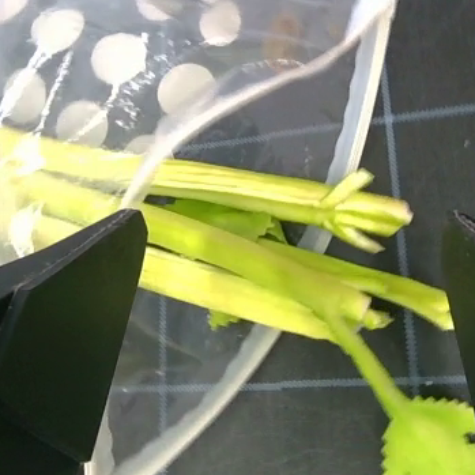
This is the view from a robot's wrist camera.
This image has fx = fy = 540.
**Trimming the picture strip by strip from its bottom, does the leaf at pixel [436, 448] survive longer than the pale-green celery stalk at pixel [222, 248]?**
no

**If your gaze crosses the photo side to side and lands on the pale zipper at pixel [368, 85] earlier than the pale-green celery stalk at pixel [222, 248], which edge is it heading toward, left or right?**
left

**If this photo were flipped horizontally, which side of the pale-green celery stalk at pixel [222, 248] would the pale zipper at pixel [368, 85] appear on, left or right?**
left

